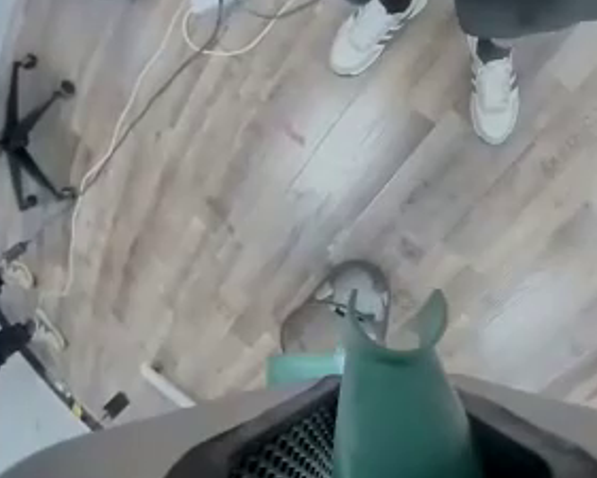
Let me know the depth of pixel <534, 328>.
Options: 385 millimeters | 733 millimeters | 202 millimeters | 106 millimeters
733 millimeters

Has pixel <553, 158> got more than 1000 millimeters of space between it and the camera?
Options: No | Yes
No

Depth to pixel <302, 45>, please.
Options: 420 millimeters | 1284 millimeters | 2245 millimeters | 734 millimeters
734 millimeters

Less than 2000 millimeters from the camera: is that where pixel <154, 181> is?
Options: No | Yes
Yes

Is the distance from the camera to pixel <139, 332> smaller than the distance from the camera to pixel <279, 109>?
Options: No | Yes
No

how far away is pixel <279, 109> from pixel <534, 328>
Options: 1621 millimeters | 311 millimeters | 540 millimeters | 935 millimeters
935 millimeters

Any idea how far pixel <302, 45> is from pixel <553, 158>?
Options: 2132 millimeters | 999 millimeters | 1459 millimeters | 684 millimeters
684 millimeters

